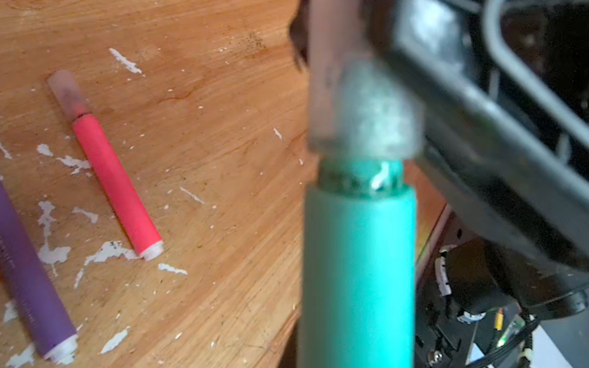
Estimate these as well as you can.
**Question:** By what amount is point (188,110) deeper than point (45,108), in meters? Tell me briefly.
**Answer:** Around 0.057 m deeper.

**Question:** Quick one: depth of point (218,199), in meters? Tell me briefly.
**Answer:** Estimated at 0.320 m.

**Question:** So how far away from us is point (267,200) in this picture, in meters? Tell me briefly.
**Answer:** It's roughly 0.343 m from the lens.

